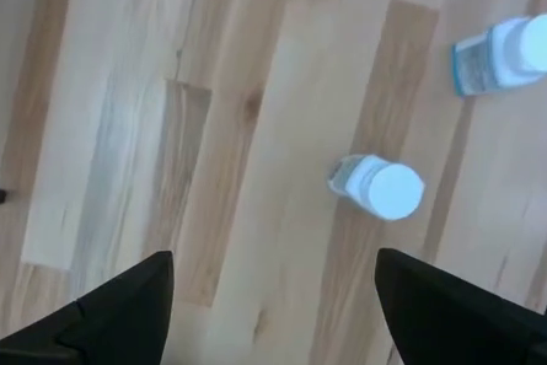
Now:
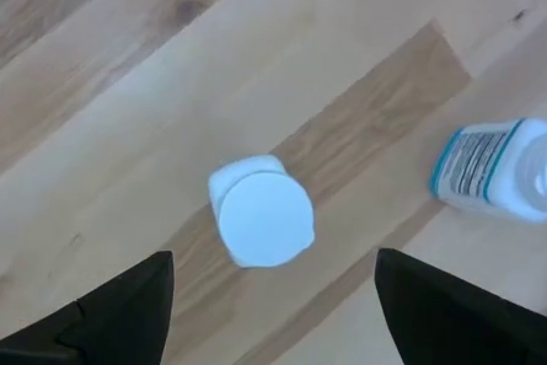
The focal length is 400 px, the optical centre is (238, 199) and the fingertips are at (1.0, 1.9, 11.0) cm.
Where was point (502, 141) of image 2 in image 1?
[486, 48]
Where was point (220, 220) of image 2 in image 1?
[373, 209]
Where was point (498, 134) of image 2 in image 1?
[481, 44]
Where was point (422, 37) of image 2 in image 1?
[392, 12]
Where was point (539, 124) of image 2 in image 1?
[503, 27]
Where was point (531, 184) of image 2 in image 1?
[519, 66]
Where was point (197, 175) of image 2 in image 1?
[319, 187]
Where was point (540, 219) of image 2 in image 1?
[538, 77]
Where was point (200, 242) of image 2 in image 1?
[349, 225]
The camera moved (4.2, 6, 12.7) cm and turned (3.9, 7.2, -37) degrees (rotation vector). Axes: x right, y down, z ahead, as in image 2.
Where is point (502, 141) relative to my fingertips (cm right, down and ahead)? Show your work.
Match in image 1: (486, 48)
Lens distortion: small
Without the rotation = (486, 48) rotated by (-3.9, -7.2, 37) degrees = (450, 235)
Parallax in y = 235 - 141 = 94 px
Pixels from centre = 235 - 199 = 36 px
Depth = (focal length * move down - pixels from centre * move ahead) / parallax = (400 * 6 - 36 * 12.7) / 94 = (2400 - 457.2) / 94 = 1942.8 / 94 = 20.7 cm
Right of the camera ~ 13.9 cm
Down from the camera ~ -3.0 cm
Offset = (right, down, depth) - fingertips = (13.9, -3.0, 20.7) - (1.0, 1.9, 11.0) = (12.9, -4.9, 9.7) cm
Between the fingers? no
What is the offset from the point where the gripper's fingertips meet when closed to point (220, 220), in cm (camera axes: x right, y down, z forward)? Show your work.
Match in image 1: (373, 209)
Lens distortion: small
Without the rotation = (373, 209) rotated by (-3.9, -7.2, 37) degrees = (283, 296)
Parallax in y = 296 - 220 = 76 px
Pixels from centre = 296 - 199 = 97 px
Depth = (focal length * move down - pixels from centre * move ahead) / parallax = (400 * 6 - 97 * 12.7) / 76 = (2400 - 1231.9) / 76 = 1168.1 / 76 = 15.4 cm
Right of the camera = (x - centre x) * depth / focal length = (220 - 238) * 15.4 / 400 = -0.7 cm
Down from the camera = (y - centre y) * depth / focal length = (220 - 199) * 15.4 / 400 = 0.8 cm
Offset = (right, down, depth) - fingertips = (-0.7, 0.8, 15.4) - (1.0, 1.9, 11.0) = (-1.7, -1.1, 4.4) cm
Between the fingers? no
